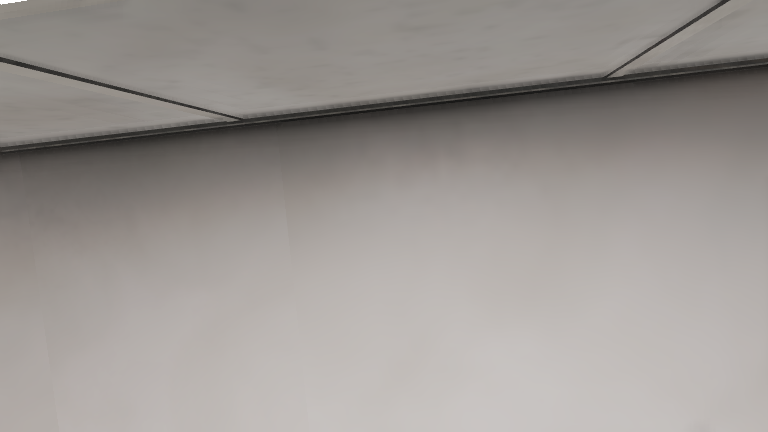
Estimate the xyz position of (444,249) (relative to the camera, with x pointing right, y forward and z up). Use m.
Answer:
(0.100, 0.851, -0.055)

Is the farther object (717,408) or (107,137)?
(107,137)

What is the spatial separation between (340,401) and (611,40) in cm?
69.3

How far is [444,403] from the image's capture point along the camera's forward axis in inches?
34.34

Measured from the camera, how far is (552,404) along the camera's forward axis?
2.781ft

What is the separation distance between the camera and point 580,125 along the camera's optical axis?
31.71 inches

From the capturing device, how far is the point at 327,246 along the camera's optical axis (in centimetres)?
87.8

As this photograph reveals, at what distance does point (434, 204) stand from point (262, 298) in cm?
34.1

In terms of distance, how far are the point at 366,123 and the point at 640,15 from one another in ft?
1.538

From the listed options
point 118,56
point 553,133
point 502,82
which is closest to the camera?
point 118,56

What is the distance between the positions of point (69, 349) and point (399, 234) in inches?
25.85

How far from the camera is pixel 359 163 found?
85.8 centimetres

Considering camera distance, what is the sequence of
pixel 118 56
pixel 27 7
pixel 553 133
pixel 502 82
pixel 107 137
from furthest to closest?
pixel 107 137, pixel 553 133, pixel 502 82, pixel 118 56, pixel 27 7

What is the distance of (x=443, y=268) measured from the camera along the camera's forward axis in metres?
0.854

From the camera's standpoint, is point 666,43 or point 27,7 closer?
point 27,7

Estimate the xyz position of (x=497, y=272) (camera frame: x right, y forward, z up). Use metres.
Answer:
(0.185, 0.842, -0.092)

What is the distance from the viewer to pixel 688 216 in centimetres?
79.5

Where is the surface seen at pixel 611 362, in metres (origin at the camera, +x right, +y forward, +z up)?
(0.365, 0.829, -0.235)

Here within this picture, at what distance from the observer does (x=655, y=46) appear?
0.584 meters

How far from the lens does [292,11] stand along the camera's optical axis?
36.3cm

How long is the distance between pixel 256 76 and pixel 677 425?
0.819 m

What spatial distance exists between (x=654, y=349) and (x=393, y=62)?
621 mm

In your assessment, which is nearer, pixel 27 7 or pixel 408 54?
pixel 27 7
